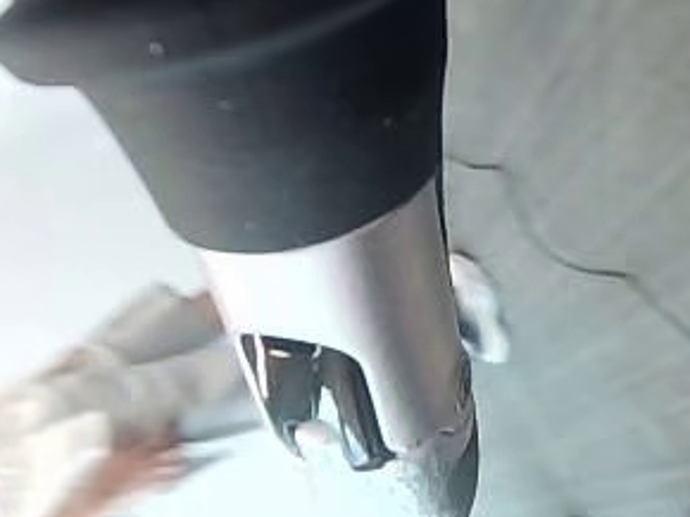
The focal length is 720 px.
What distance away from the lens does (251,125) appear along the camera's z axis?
0.120m

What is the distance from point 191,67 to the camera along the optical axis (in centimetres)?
11.0

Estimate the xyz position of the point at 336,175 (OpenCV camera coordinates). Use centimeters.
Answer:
(-0.1, -1.5, 12.9)

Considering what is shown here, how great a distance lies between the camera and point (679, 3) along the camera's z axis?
78.8cm

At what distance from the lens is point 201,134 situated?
12.2 centimetres

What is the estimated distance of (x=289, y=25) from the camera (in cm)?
10.6

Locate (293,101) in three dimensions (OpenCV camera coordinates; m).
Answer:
(-0.008, -0.026, 0.117)

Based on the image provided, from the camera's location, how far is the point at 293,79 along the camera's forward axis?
114mm

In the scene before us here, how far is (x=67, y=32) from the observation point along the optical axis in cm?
11.0

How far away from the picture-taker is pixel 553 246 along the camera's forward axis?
1.176 meters

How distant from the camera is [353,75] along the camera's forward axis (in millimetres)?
117

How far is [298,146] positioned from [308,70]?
0.049 ft

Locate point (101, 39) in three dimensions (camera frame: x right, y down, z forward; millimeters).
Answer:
(-36, -33, 108)
